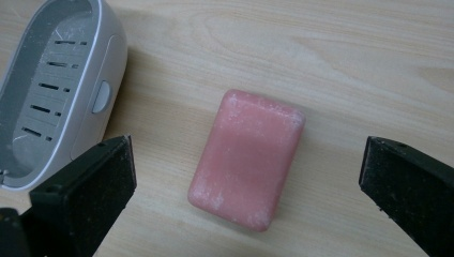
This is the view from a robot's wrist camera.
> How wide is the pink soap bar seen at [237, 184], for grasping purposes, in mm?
around 49mm
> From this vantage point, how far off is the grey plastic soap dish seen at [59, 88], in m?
around 0.153m
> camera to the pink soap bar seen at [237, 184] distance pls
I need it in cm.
around 13.4cm
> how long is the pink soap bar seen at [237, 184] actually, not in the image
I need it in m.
around 0.074m
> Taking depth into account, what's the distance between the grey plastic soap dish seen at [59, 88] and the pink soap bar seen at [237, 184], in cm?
around 13.2cm
